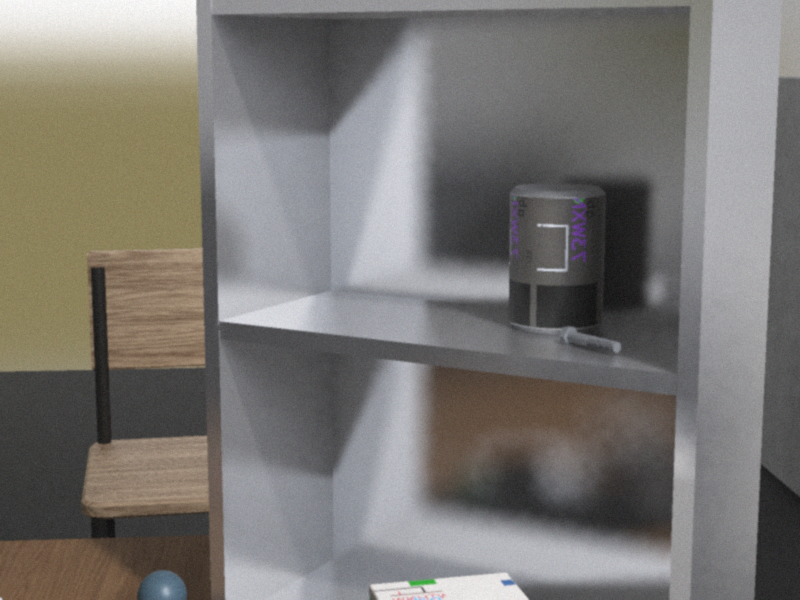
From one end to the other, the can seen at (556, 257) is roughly 12 centimeters.
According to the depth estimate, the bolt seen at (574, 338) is 102 centimeters from the camera.
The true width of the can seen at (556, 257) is 7 centimeters.
